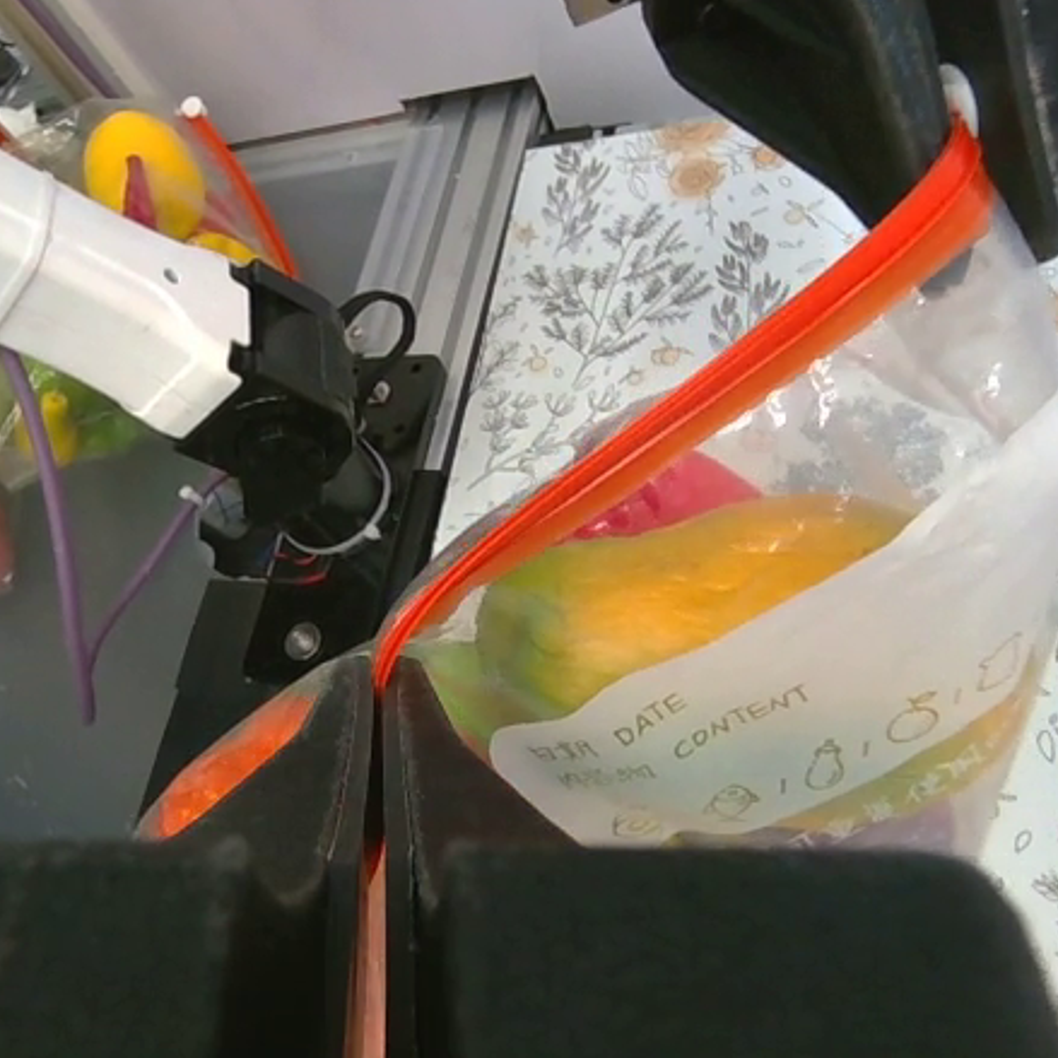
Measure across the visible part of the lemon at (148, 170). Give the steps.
Physical size ~ 7.4 cm
Opposite edges: (88, 140), (204, 198)
Size in the image = sqrt((204 - 88)**2 + (198 - 140)**2) = 130 px
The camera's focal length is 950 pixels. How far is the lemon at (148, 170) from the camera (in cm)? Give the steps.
Depth = focal length * physical size / size in the image = 950 * 7.4 / 130 = 54.1 cm
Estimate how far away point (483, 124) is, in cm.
61.4
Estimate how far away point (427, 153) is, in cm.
62.4
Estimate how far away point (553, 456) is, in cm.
47.7
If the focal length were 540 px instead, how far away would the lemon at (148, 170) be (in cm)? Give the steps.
Depth = focal length * physical size / size in the image = 540 * 7.4 / 130 = 30.7 cm
